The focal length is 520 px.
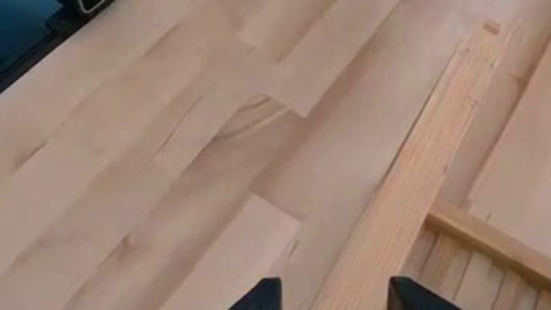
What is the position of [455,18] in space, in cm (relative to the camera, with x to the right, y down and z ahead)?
(16.8, -12.5, 49.0)

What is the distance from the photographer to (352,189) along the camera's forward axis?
0.383 m

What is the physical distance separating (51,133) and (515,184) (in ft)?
1.155

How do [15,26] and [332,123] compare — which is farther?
[15,26]

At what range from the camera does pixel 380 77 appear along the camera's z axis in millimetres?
443

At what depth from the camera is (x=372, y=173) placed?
0.393 meters

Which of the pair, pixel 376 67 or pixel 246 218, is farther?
pixel 376 67

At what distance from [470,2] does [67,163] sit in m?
0.388

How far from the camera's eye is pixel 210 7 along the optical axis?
1.514ft

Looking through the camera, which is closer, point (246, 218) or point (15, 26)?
point (246, 218)

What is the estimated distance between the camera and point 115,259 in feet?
1.103

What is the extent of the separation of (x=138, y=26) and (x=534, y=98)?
342mm

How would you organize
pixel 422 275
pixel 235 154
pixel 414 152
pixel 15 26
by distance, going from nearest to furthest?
pixel 414 152
pixel 422 275
pixel 235 154
pixel 15 26

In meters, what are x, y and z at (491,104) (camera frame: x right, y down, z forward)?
(0.183, -0.042, 0.441)

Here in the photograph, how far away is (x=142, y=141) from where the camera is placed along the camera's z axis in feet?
1.262

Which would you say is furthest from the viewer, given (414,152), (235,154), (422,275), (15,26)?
(15,26)

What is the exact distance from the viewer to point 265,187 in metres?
0.376

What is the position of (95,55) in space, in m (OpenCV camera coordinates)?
(-0.141, -0.077, 0.420)

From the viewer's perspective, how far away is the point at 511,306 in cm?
34.6

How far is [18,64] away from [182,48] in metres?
0.124

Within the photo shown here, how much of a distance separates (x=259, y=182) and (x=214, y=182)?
0.105 feet

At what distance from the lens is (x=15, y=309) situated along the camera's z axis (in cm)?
31.3
